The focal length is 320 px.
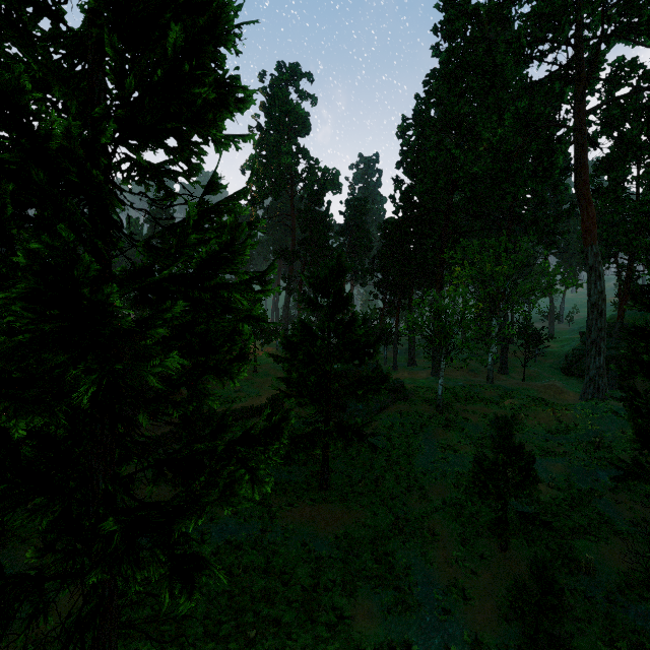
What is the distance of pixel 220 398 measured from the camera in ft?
119

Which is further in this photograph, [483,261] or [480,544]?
[483,261]

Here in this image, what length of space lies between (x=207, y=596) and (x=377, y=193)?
7665cm

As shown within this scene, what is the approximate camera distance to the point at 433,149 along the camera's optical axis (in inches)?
1462

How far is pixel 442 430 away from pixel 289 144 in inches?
2136

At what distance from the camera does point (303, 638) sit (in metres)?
12.1

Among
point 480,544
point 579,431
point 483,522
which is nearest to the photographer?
point 480,544

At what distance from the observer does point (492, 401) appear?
31.5 meters

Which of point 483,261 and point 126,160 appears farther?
point 483,261

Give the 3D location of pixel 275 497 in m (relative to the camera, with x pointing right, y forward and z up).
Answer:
(-2.89, 19.06, -10.10)

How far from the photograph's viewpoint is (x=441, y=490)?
747 inches

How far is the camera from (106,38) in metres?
4.83

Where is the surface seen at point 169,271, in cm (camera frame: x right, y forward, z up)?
(-233, 486, 80)

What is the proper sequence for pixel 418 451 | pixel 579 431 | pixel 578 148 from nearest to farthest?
pixel 418 451 → pixel 579 431 → pixel 578 148

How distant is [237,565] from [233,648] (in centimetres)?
325

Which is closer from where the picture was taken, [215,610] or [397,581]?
[215,610]

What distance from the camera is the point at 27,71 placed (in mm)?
6383

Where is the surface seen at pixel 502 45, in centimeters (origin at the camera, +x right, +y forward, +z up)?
(1624, 2978, 2564)

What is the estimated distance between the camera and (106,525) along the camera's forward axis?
4832 mm

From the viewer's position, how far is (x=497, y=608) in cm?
1214

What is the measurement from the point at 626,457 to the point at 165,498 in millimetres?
29463

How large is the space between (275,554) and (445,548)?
26.2ft

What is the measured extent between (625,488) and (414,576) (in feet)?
48.5
